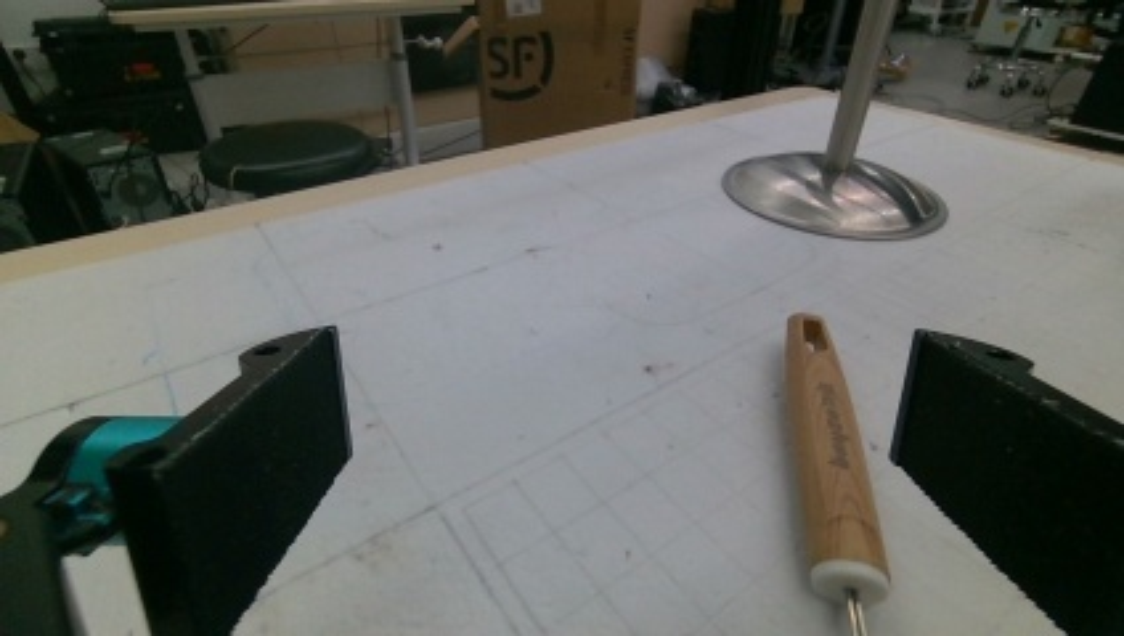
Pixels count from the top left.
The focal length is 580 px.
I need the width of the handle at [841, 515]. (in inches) approximately 0.8 in
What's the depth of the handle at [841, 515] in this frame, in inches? approximately 6.5 in
